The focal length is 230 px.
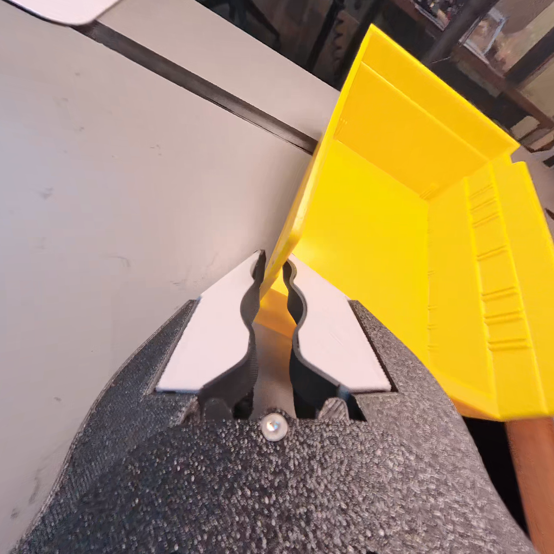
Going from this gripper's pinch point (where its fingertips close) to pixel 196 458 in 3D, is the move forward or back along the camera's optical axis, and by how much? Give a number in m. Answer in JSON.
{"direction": "back", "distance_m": 0.106}

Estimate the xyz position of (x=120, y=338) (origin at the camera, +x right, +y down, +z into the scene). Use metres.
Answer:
(-0.096, 0.038, 0.143)

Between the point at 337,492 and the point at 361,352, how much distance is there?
0.038 m

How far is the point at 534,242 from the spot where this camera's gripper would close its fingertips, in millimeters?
229

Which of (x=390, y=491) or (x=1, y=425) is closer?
(x=390, y=491)

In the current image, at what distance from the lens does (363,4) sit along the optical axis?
73.07 inches

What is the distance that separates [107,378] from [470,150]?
412mm

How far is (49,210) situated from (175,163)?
9.8 centimetres

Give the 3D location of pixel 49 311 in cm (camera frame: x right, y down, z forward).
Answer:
(-13.1, 2.0, 13.4)

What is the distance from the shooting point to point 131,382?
6.4 centimetres

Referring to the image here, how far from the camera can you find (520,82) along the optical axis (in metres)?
1.137

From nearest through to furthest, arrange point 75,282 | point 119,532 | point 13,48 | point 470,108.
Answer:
point 119,532, point 75,282, point 13,48, point 470,108

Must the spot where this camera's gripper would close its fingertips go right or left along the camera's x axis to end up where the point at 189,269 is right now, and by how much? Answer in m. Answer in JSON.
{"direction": "left", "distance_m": 0.066}

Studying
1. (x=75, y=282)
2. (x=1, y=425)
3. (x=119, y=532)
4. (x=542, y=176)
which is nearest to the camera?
(x=119, y=532)

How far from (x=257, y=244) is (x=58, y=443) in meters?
0.171

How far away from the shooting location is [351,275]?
0.759 feet

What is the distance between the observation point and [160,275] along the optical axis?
0.543ft

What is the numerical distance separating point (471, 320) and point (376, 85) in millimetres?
257

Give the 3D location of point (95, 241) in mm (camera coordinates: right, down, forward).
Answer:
(-123, -24, 157)

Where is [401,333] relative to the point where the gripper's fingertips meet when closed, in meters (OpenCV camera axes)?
(0.122, 0.069, 0.075)

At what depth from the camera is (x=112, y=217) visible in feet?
0.549

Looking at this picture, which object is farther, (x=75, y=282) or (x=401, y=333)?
(x=401, y=333)

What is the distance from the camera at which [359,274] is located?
0.235 metres

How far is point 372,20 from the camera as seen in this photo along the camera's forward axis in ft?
4.150

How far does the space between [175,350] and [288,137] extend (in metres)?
0.284

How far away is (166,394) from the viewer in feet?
0.204

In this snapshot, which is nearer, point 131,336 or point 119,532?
point 119,532
